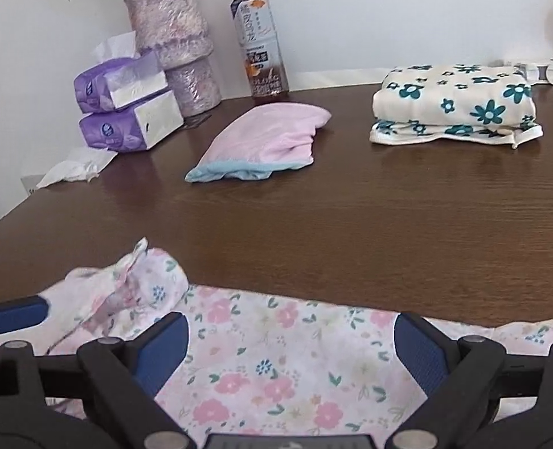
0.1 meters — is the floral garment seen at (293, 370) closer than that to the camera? no
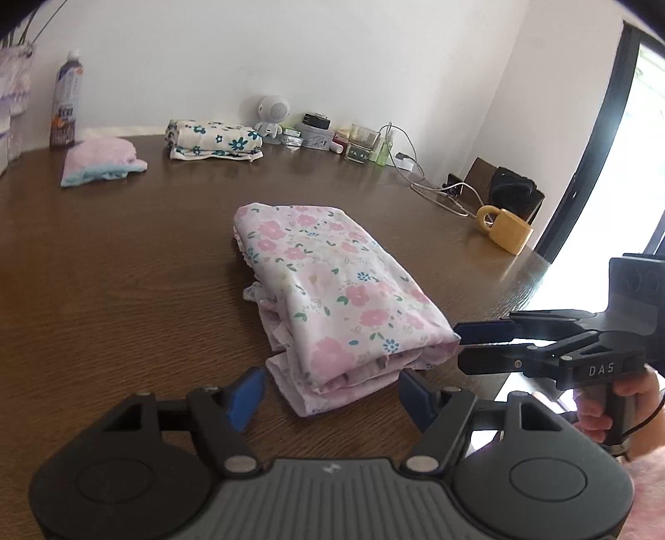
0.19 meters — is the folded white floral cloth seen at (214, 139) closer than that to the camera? no
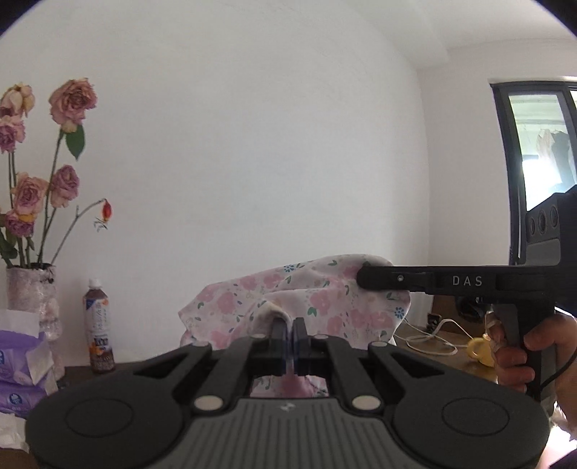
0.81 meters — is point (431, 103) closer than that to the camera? no
